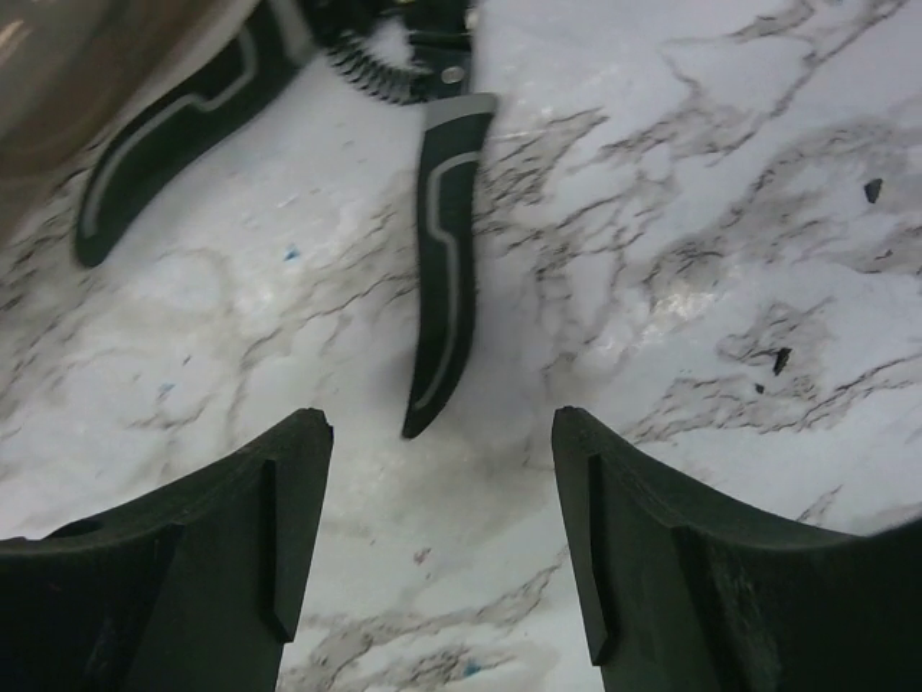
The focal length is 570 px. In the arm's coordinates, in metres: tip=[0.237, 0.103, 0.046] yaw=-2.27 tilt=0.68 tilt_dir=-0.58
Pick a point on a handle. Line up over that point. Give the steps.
Handle: pixel (458, 121)
Spot straight below the gripper: (455, 391)
Error right in the picture: about 0.003 m
Error up in the picture: about 0.080 m
Picture right, in the arm's axes = (cos(yaw), sin(yaw)) = (cos(-2.27), sin(-2.27)) = (-0.644, -0.765)
Picture up, in the arm's axes = (-sin(yaw), cos(yaw)) = (0.765, -0.644)
Move = error right * picture right + error up * picture up = 0.003 * (-0.644, -0.765) + 0.080 * (0.765, -0.644) = (0.059, -0.054) m
New position = tip + move = (0.237, 0.103) + (0.059, -0.054) = (0.296, 0.049) m
Distance to move = sqrt(0.059^2 + (-0.054)^2) = 0.080 m
Lined up to begin with (within 0.02 m)? 0.080 >= 0.02, so no
